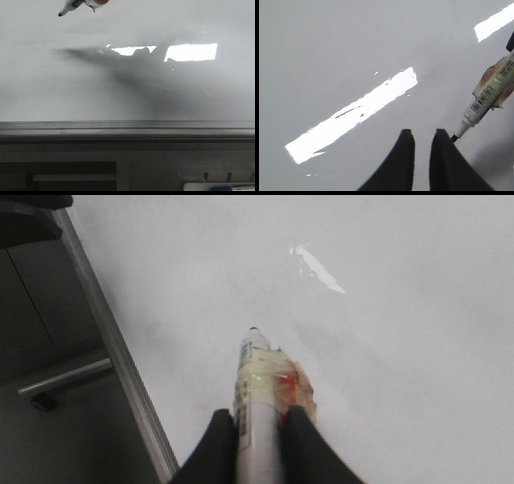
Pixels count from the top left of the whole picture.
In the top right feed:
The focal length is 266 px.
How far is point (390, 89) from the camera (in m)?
0.292
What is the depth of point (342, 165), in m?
0.238
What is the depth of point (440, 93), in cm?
30.2
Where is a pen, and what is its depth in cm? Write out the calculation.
Position in the image: (490, 94)
Opposite edges: (486, 70), (513, 89)
Size in the image = √((513 - 486)² + (89 - 70)²) = 33 px
Actual size ≈ 2.6 cm
Depth = focal length · actual size / size in the image = 266 · 2.6 / 33 = 21.0 cm
